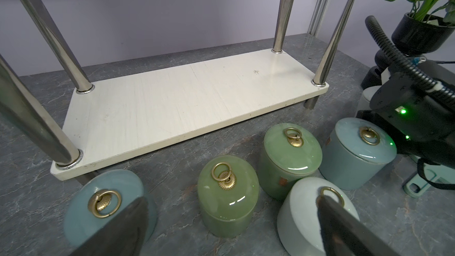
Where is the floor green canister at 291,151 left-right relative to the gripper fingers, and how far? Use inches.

Something like 3.3 in right.

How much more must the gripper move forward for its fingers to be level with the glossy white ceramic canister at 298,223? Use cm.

It's 5.3 cm.

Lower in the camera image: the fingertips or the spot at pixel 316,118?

In the camera image, the fingertips appear lower than the spot at pixel 316,118.

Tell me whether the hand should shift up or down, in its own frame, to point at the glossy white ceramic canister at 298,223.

You'd move down.

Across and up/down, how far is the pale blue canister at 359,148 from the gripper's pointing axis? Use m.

Move 0.185 m right and 0.070 m down.

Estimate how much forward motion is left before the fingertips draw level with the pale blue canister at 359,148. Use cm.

Approximately 13.2 cm.

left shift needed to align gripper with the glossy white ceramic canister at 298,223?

No

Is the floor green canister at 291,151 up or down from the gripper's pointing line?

You'd move down.

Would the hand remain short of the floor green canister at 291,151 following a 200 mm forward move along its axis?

No

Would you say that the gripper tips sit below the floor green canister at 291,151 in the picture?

Yes.

